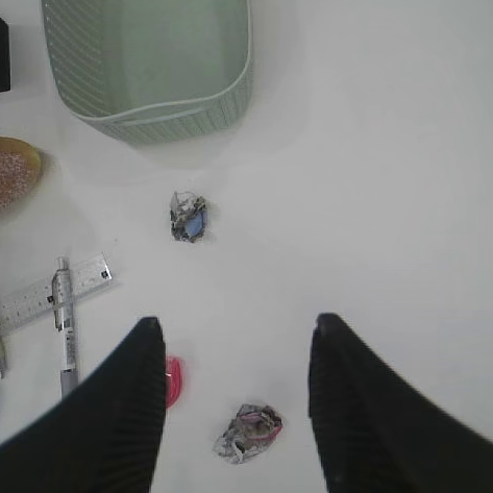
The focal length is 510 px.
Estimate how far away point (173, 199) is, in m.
0.416
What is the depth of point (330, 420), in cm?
10.0
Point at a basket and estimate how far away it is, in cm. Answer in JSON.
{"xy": [151, 68], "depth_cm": 47.5}
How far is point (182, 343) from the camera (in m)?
0.422
